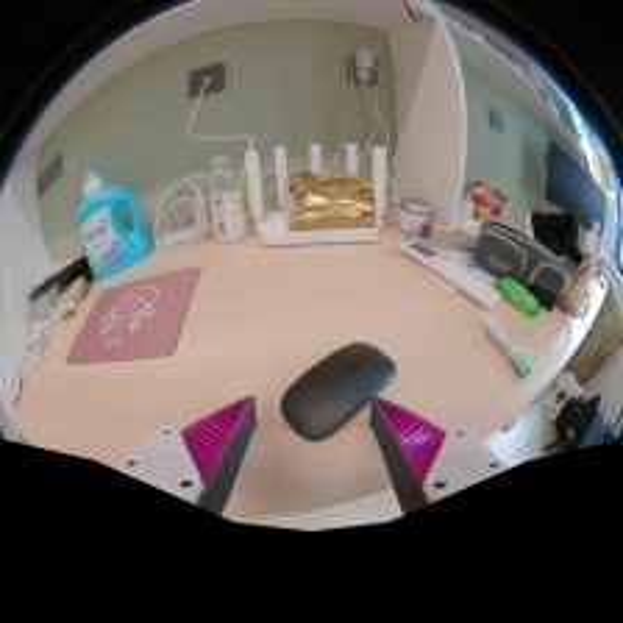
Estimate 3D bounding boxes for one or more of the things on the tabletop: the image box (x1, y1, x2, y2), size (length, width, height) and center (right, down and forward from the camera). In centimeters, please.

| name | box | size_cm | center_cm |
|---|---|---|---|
| black computer mouse | [281, 342, 395, 439] | [10.4, 5.3, 2.3] | [2.4, 6.8, 20.6] |

